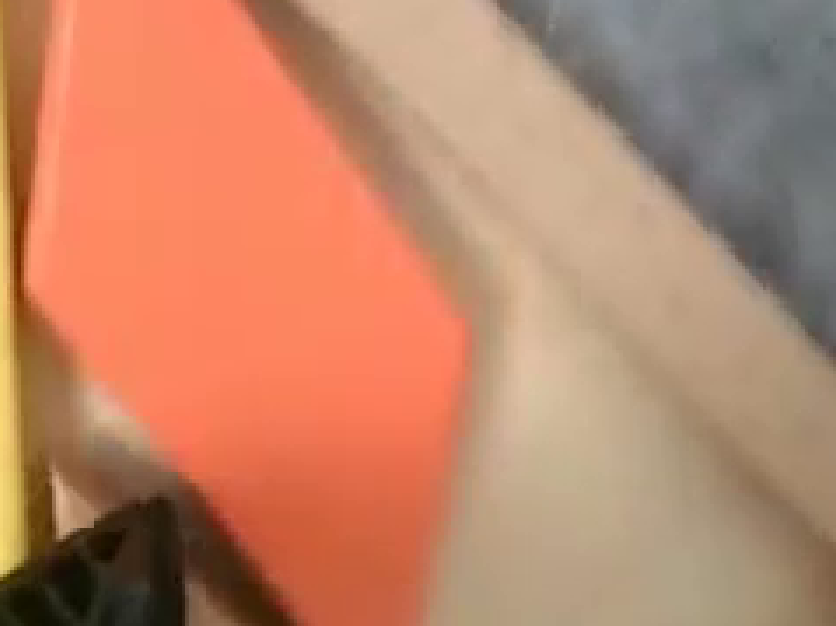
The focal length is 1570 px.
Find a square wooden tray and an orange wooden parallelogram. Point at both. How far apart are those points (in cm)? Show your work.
Square wooden tray: at (683, 306), depth ≈ 12.3 cm
Orange wooden parallelogram: at (246, 271), depth ≈ 12.0 cm
Offset across the image ≈ 3.4 cm
Depth offset = 12.3 − 12.0 = 0.3 cm
Distance = √(offset across the image² + depth offset²) = √(3.4² + 0.3²) = 3.4 cm
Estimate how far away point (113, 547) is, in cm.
11.8
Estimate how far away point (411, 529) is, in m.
0.128
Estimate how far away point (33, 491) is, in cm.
12.3
